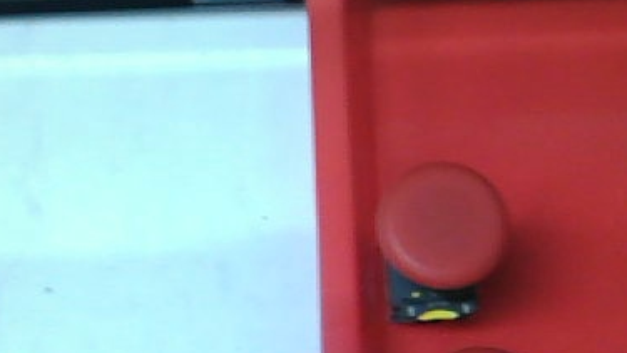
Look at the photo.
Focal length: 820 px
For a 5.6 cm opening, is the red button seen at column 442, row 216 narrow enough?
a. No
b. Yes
b
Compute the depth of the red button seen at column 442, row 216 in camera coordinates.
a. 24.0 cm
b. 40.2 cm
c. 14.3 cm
a
